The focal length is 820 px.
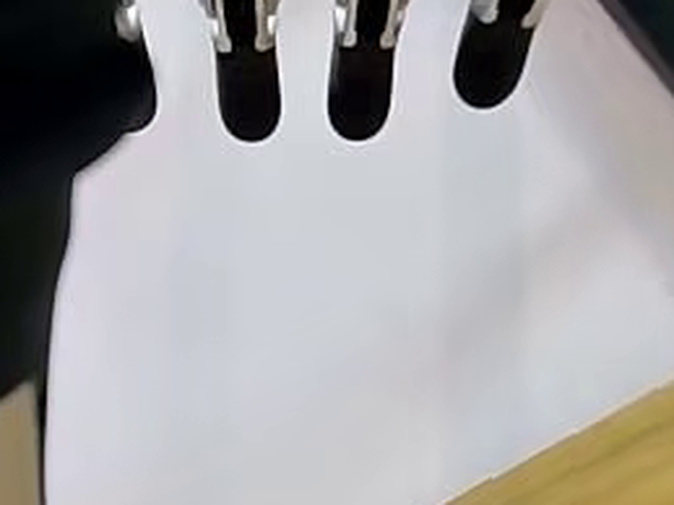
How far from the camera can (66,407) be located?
41.0 centimetres

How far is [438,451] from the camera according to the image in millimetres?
366

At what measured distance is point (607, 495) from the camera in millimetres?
261

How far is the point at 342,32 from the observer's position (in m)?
0.180

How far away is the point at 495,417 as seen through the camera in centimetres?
36.3

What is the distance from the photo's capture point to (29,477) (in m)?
0.067

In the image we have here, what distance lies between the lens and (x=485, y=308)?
14.78 inches
